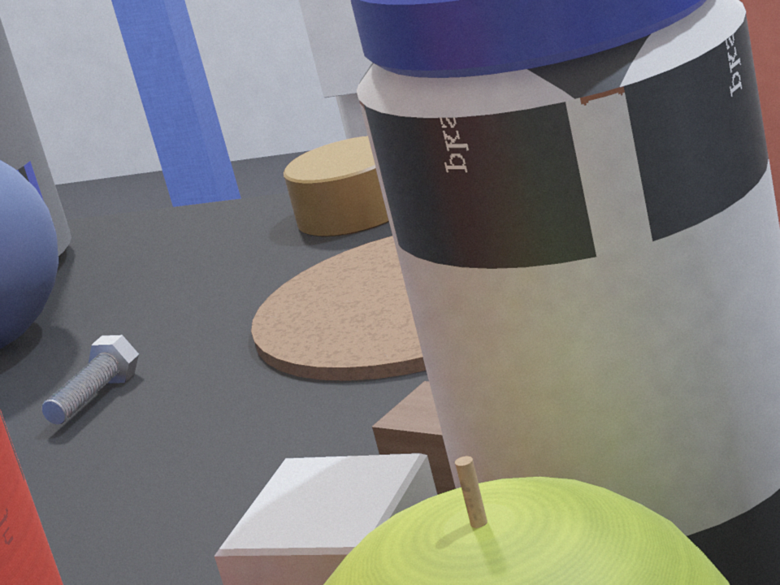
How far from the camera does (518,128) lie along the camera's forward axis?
0.865 ft

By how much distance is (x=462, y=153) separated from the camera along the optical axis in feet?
0.883

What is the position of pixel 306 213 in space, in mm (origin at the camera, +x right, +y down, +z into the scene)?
(-28, -26, 558)

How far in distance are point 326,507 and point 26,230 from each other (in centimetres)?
21.8

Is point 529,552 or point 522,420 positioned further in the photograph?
point 522,420

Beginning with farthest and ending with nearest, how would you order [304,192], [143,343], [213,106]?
[213,106], [304,192], [143,343]

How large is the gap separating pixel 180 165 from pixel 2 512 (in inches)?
96.87

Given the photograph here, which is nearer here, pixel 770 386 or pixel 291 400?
pixel 770 386

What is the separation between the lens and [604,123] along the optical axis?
0.862 ft

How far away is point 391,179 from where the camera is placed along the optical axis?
0.941ft

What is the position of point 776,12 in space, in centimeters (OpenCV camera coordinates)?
(8.7, -6.3, 38.0)

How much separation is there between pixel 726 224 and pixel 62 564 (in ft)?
0.626

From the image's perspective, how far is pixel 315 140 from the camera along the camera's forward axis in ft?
10.922

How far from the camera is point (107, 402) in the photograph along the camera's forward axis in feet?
1.554

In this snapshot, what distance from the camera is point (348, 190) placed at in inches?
21.59

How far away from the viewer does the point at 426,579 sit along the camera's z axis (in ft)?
0.753

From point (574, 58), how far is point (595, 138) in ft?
0.043
